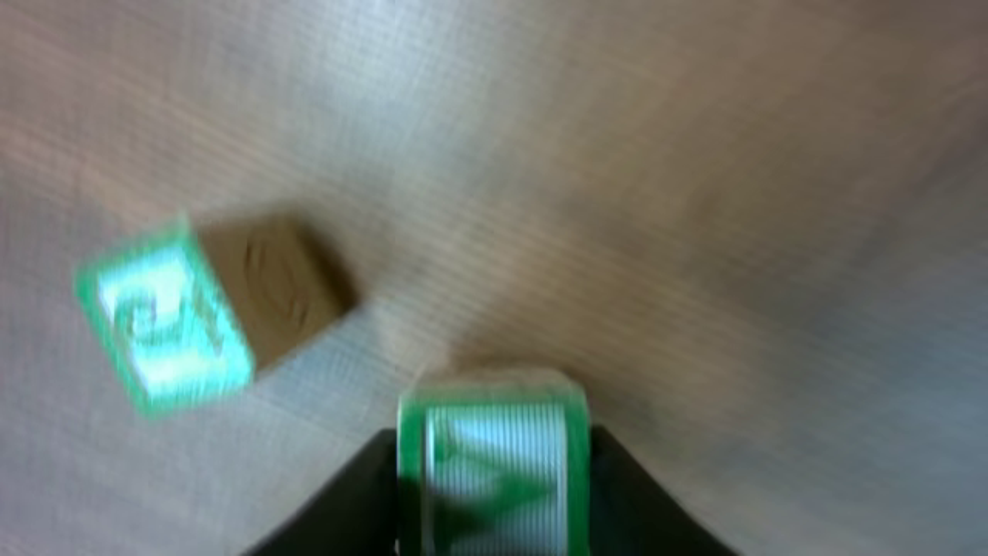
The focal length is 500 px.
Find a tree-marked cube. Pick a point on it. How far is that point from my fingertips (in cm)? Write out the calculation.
Where the fingertips would meet: at (490, 456), depth ≈ 9.5 cm
Tree-marked cube: at (491, 423), depth ≈ 8.0 cm
Ahead = object depth - fingertip depth = 8.0 - 9.5 = -1.5 cm
Right of the fingertips ≈ 0.0 cm
Down from the fingertips ≈ -1.1 cm
Straight-line distance = √(ahead² + right² + down²) = √((-1.5)² + 0.0² + (-1.1)²) = 1.9 cm
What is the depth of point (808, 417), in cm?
10.2
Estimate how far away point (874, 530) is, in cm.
10.5
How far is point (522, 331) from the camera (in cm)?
11.1
